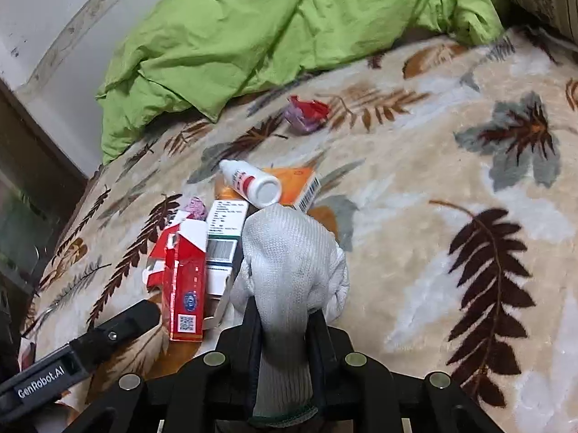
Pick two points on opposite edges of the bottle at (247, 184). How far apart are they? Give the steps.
Physical size ≈ 2.8 cm
Opposite edges: (242, 196), (256, 167)
Size in the image = √((256 - 242)² + (196 - 167)²) = 32 px
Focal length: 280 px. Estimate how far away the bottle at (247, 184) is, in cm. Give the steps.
Distance from the camera = focal length · physical size / size in the image = 280 · 2.8 / 32 = 24.5 cm
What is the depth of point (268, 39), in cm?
44.3
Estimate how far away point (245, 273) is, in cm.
11.8
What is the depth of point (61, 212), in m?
0.88
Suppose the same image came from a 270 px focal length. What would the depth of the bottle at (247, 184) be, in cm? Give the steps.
Distance from the camera = focal length · physical size / size in the image = 270 · 2.8 / 32 = 23.6 cm
